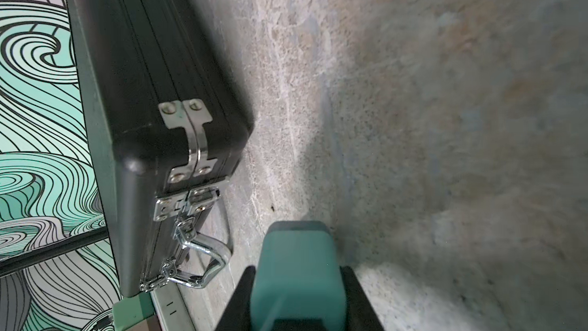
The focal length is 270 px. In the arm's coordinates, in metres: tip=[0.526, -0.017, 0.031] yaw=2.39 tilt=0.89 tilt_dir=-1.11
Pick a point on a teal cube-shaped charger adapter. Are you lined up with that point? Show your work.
Teal cube-shaped charger adapter: at (296, 294)
Going straight down, the gripper lands at: (343, 251)
Gap right in the image: about 0.019 m (measured parallel to the ground, though from here the point appears left of the landing spot)
Gap up in the image: about 0.018 m (measured parallel to the ground, though from here the point appears below the landing spot)
Image right, in the arm's axes = (cos(yaw), sin(yaw)) = (cos(2.39), sin(2.39)) = (-0.731, 0.683)
Image up, in the arm's axes = (-sin(yaw), cos(yaw)) = (-0.683, -0.731)
Move = gap right * image right + gap up * image up = 0.019 * (-0.731, 0.683) + 0.018 * (-0.683, -0.731) = (-0.026, 0.000) m
Goal = tip + move = (0.526, -0.017) + (-0.026, 0.000) = (0.500, -0.017) m
Length of the move = sqrt((-0.026)^2 + 0.000^2) = 0.026 m
Lined up (within 0.02 m)? 0.026 >= 0.02, so no
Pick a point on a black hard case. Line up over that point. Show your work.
Black hard case: at (138, 60)
Going straight down, the gripper lands at: (343, 251)
Gap right in the image: about -0.086 m
Gap up in the image: about 0.074 m
Image right, in the arm's axes = (cos(yaw), sin(yaw)) = (cos(2.39), sin(2.39)) = (-0.731, 0.683)
Image up, in the arm's axes = (-sin(yaw), cos(yaw)) = (-0.683, -0.731)
Move = gap right * image right + gap up * image up = -0.086 * (-0.731, 0.683) + 0.074 * (-0.683, -0.731) = (0.012, -0.113) m
Goal = tip + move = (0.526, -0.017) + (0.012, -0.113) = (0.538, -0.130) m
Length of the move = sqrt(0.012^2 + (-0.113)^2) = 0.114 m
Lined up to begin with (within 0.02 m)? 0.114 >= 0.02, so no
